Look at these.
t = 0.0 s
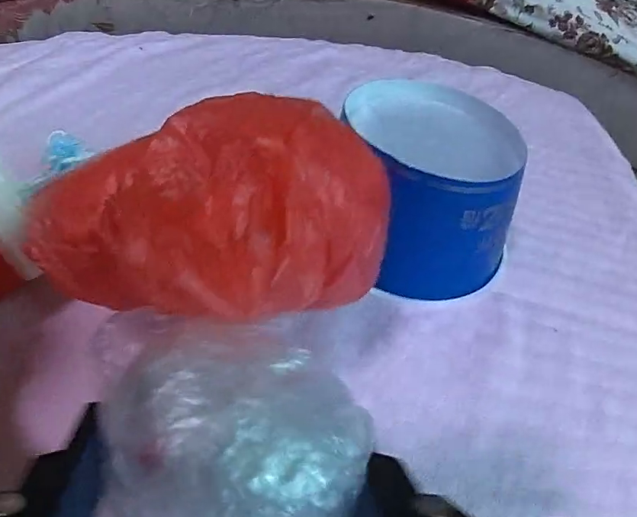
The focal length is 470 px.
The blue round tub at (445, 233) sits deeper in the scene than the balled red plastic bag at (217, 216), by 5cm.
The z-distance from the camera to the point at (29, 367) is 13cm.
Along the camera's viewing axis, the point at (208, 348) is 9cm out.
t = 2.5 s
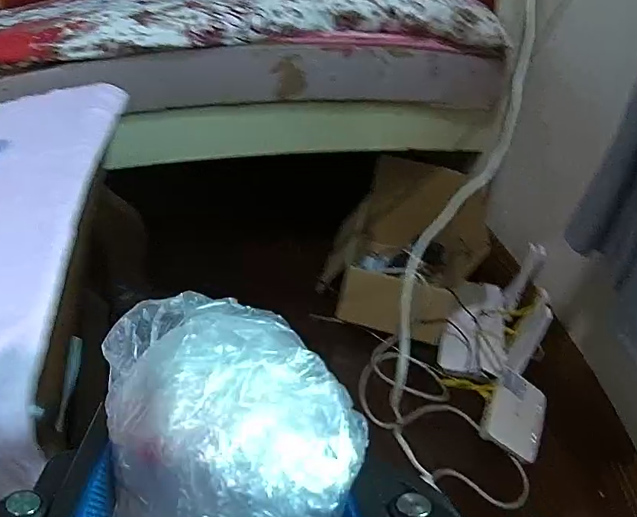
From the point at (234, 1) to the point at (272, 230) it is 54cm.
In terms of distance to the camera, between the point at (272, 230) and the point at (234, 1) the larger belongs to the point at (272, 230).
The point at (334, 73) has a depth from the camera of 74cm.
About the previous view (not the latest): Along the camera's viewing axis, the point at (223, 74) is 28cm out.
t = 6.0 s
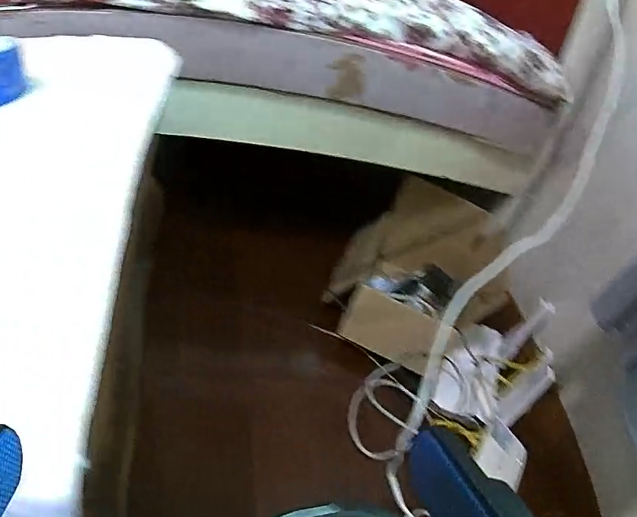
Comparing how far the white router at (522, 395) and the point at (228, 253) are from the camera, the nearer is the white router at (522, 395).
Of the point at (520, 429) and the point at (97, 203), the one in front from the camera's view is the point at (97, 203).
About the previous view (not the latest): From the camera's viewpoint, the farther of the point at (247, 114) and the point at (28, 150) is the point at (247, 114).
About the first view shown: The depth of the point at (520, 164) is 15cm.
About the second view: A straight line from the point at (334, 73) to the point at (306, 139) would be 13cm long.
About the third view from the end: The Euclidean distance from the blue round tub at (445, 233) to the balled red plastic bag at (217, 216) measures 8cm.
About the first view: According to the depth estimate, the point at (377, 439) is 13cm from the camera.
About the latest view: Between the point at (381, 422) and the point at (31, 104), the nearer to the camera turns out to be the point at (31, 104).
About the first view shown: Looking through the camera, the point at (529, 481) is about 12cm away.
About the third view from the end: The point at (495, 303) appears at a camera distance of 17cm.
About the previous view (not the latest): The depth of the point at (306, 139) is 81cm.
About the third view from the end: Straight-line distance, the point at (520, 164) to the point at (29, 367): 18cm.
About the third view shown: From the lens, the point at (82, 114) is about 34cm away.
